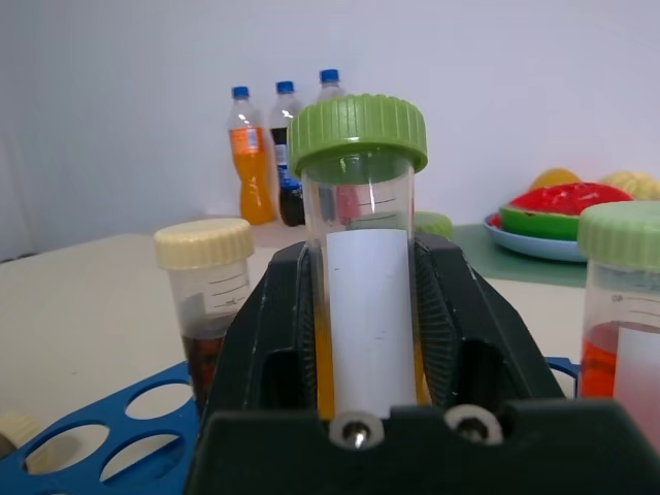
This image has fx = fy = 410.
From the look of it, the spot at (328, 305) is 3.5 inches from the camera.
The camera sees the spot at (376, 396) at a depth of 3.3 inches.
Of the spot at (287, 278) and the spot at (183, 245), the camera is closer to the spot at (287, 278).
The 3D distance between the yellow tube near (367, 277) and the spot at (183, 245) comes to 2.8 inches.
distance from the spot at (596, 477) to the spot at (287, 278) is roughly 2.3 inches
